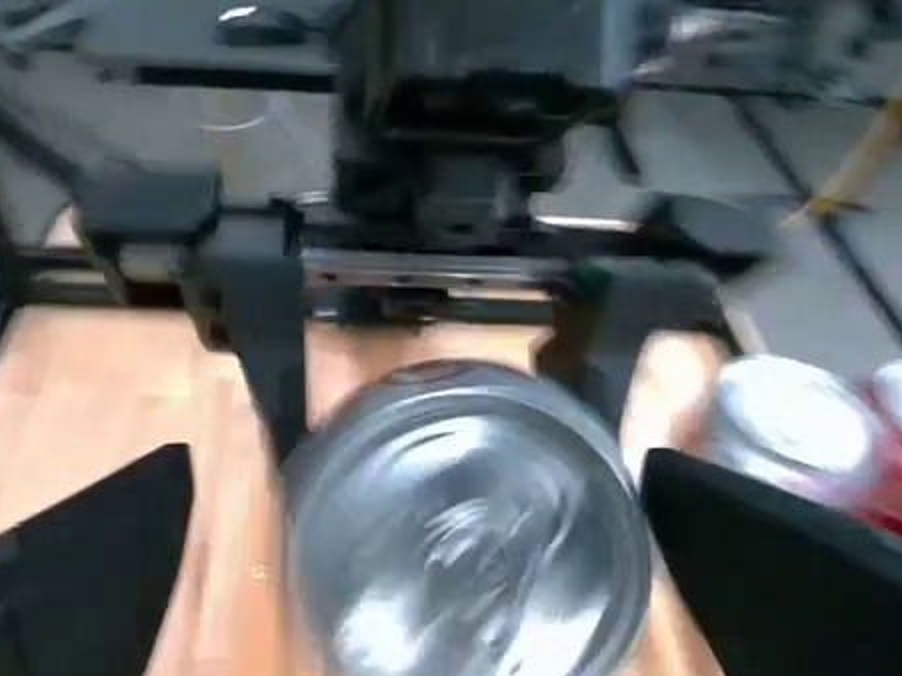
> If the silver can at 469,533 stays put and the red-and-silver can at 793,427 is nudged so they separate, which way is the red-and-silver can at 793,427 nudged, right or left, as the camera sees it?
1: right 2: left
1: right
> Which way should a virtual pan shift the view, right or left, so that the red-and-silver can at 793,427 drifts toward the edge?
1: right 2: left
2: left
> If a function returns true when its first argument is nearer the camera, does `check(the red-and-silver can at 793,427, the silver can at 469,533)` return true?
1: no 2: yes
1: no
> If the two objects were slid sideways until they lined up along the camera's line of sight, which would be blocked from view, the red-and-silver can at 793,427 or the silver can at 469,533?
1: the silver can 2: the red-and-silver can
2: the red-and-silver can
